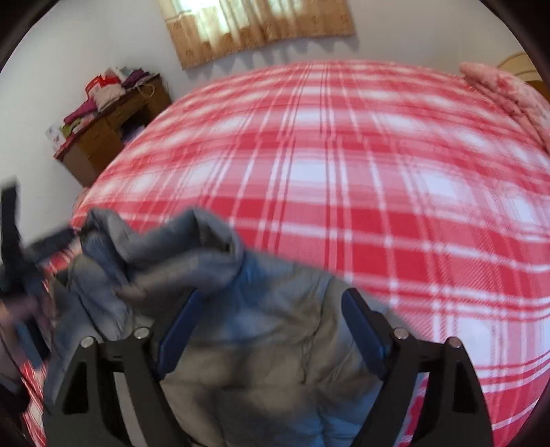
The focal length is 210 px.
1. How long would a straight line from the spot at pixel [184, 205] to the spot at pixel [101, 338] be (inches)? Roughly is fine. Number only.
8
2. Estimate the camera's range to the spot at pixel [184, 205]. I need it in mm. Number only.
277
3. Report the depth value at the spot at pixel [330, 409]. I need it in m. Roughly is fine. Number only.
0.09
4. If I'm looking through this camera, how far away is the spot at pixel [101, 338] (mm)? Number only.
158
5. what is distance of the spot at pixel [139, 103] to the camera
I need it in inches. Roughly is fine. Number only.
54
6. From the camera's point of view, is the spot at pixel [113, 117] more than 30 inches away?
Yes
